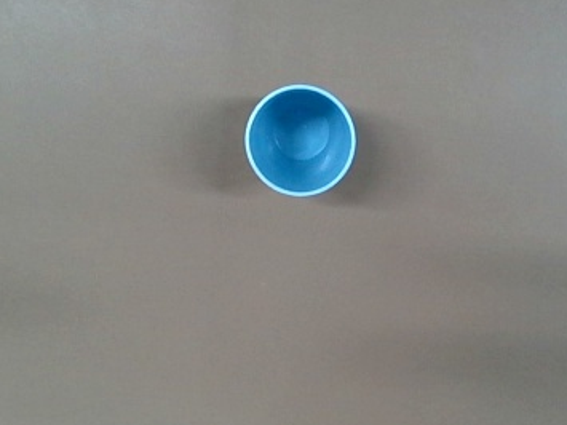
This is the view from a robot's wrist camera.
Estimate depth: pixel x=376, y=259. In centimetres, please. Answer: 56.2 centimetres.
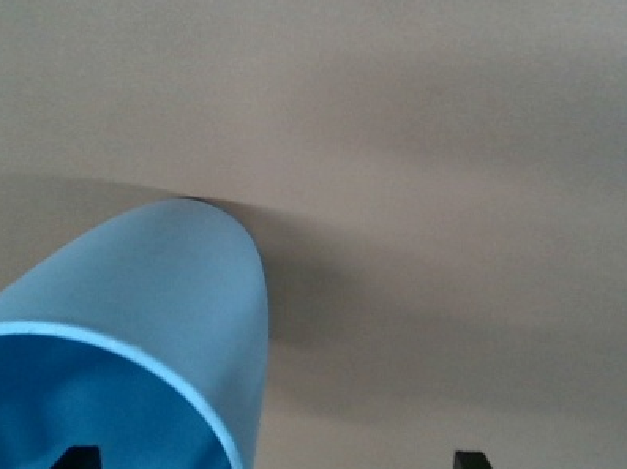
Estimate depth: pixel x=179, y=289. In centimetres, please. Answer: 14.6 centimetres.
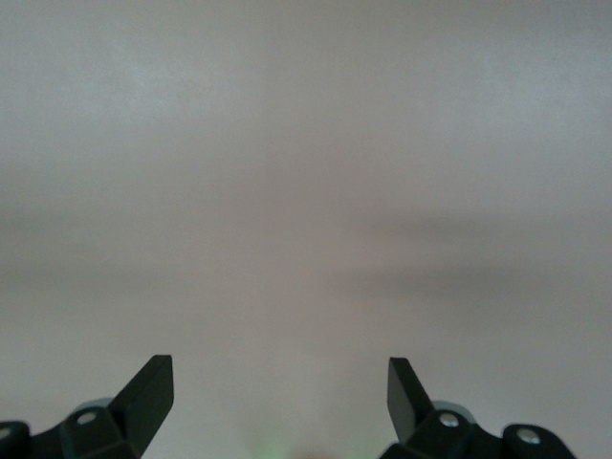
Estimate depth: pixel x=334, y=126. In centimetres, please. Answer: 50.8 centimetres.
